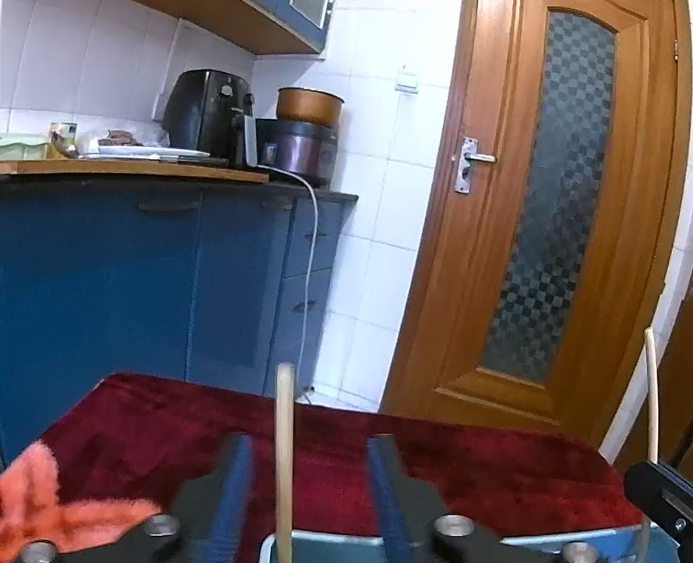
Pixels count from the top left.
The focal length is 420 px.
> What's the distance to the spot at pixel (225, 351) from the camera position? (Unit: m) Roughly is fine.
1.00m
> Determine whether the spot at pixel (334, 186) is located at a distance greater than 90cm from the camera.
Yep
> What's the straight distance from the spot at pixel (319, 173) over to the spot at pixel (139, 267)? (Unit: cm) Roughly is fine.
80cm
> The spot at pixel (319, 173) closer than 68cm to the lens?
Nope
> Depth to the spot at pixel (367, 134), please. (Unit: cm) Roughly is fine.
145cm
